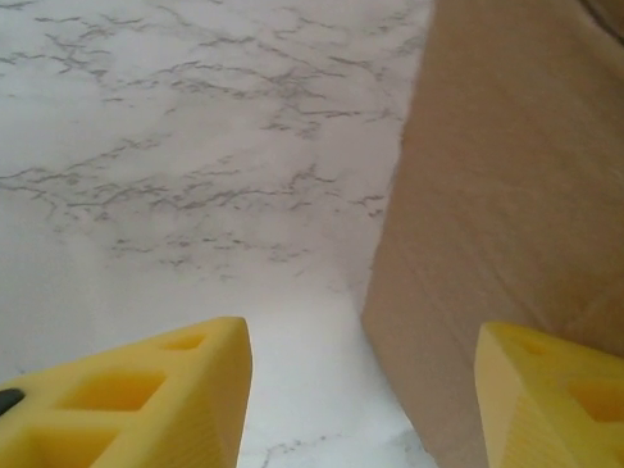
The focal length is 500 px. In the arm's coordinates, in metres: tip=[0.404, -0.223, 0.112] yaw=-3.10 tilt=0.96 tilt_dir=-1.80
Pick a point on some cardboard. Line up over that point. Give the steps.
Cardboard: at (546, 210)
Going straight down, the gripper lands at: (269, 369)
Gap right in the picture ≈ 0.021 m
Gap up in the picture ≈ 0.020 m
Picture right, in the arm's axes = (cos(yaw), sin(yaw)) = (cos(-3.10), sin(-3.10)) = (-0.999, -0.042)
Picture up, in the arm's axes = (-sin(yaw), cos(yaw)) = (0.042, -0.999)
Move = gap right · picture right + gap up · picture up = 0.021 · (-0.999, -0.042) + 0.020 · (0.042, -0.999) = (-0.020, -0.021) m
Target = tip + move = (0.404, -0.223) + (-0.020, -0.021) = (0.384, -0.244) m
Distance to move = √((-0.020)² + (-0.021)²) = 0.029 m
Lined up to begin with (within 0.02 m)? 0.029 ≥ 0.02, so no
